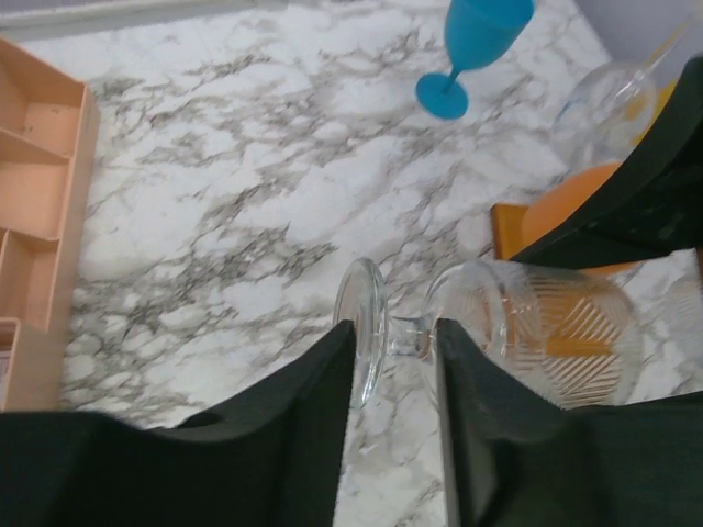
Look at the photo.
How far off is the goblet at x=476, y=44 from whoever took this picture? About 50.1 centimetres.
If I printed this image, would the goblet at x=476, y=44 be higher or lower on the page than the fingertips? Higher.
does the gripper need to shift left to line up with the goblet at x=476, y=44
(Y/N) N.
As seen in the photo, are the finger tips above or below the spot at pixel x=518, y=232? Below.
